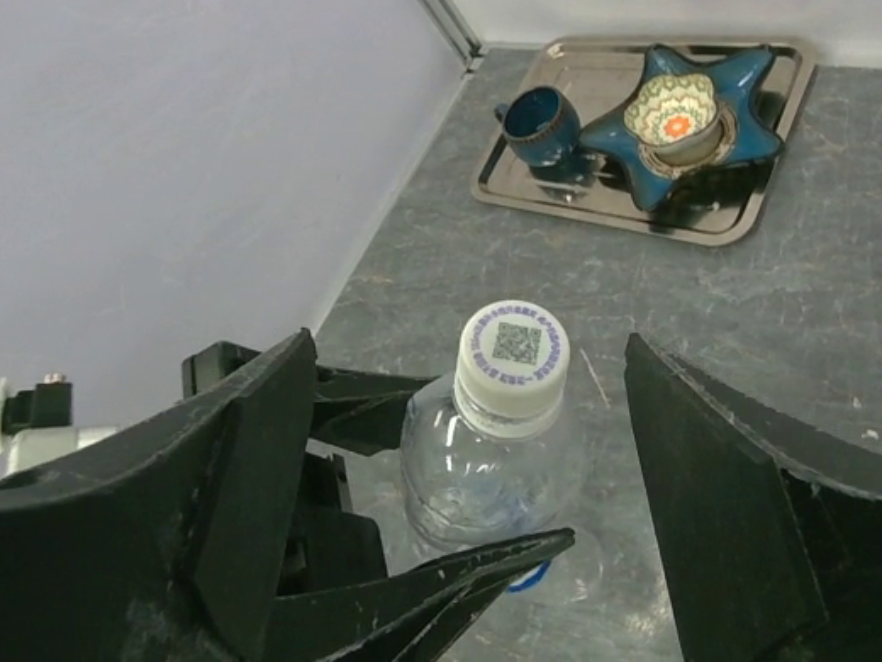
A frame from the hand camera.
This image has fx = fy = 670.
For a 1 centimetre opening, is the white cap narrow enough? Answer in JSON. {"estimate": false}
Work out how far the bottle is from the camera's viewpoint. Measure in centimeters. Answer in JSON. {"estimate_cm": 21}
